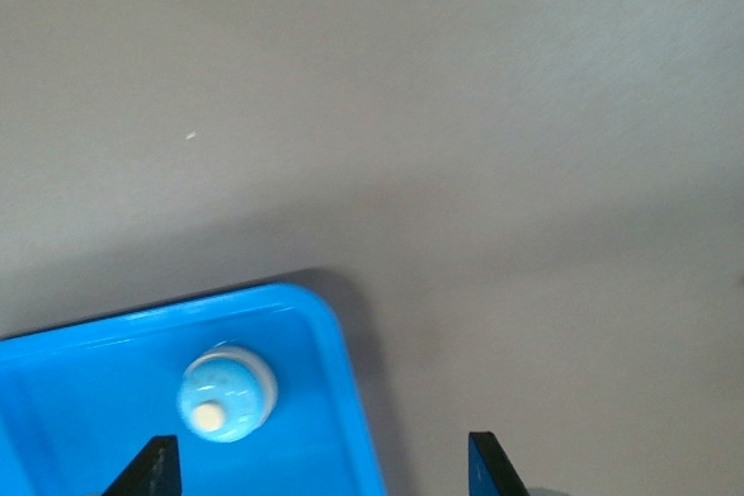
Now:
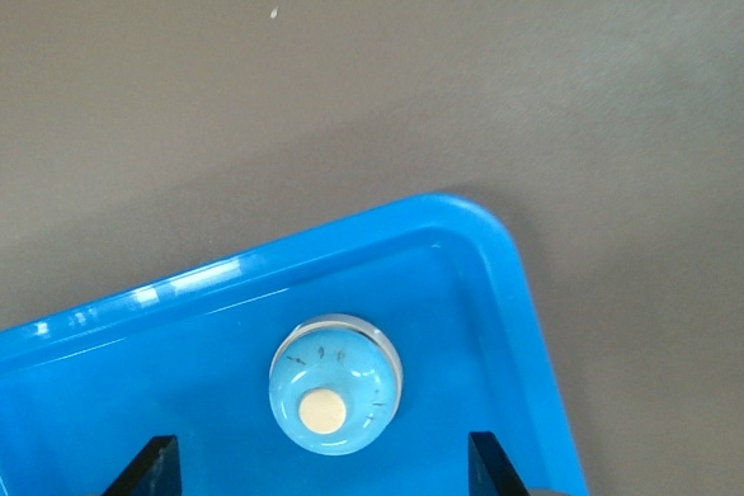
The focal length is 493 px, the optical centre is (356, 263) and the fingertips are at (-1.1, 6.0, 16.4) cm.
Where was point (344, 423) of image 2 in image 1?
[223, 424]
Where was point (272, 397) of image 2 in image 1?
[178, 404]
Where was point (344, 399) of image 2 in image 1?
[224, 409]
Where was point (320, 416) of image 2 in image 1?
[207, 420]
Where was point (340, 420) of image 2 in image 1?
[221, 423]
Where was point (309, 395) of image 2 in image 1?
[200, 405]
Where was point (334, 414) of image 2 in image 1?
[217, 419]
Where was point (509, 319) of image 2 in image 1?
[333, 369]
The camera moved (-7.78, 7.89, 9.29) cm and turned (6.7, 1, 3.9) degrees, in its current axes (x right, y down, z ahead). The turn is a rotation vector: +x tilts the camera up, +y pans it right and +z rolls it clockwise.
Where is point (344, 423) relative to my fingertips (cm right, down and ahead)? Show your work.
Same point in image 1: (223, 424)
Lens distortion: small
With the camera's turn undone = (223, 424) rotated by (-6.7, -1, -3.9) degrees = (221, 501)
Disparity in x = 221 - 344 = -123 px
Pixels from centre = 221 - 356 = -135 px
Depth = (focal length × move right - pixels from centre × move ahead) / disparity = (493 × (-7.78) - (-135) × 9.29) / (-123) = (-3835.54 - (-1254.15)) / (-123) = -2581.39 / (-123) = 21.0 cm
Right of the camera = (x - centre x) × depth / focal length = (344 - 356) × 21.0 / 493 = -0.5 cm
Down from the camera = (y - centre y) × depth / focal length = (423 - 263) × 21.0 / 493 = 6.8 cm
From the fingertips = (right, down, depth) - fingertips = (-0.5, 6.8, 21.0) - (-1.1, 6.0, 16.4) = (0.6, 0.8, 4.6) cm
Between the fingers? no
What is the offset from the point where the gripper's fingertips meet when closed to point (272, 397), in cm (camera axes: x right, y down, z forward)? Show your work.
Same point in image 1: (178, 404)
Lens distortion: small
With the camera's turn undone = (178, 404) rotated by (-6.7, -1, -3.9) degrees = (173, 483)
Disparity in x = 173 - 272 = -99 px
Pixels from centre = 173 - 356 = -183 px
Depth = (focal length × move right - pixels from centre × move ahead) / disparity = (493 × (-7.78) - (-183) × 9.29) / (-99) = (-3835.54 - (-1700.07)) / (-99) = -2135.47 / (-99) = 21.6 cm
Right of the camera = (x - centre x) × depth / focal length = (272 - 356) × 21.6 / 493 = -3.7 cm
Down from the camera = (y - centre y) × depth / focal length = (397 - 263) × 21.6 / 493 = 5.9 cm
From the fingertips = (right, down, depth) - fingertips = (-3.7, 5.9, 21.6) - (-1.1, 6.0, 16.4) = (-2.6, -0.1, 5.2) cm
Between the fingers? no
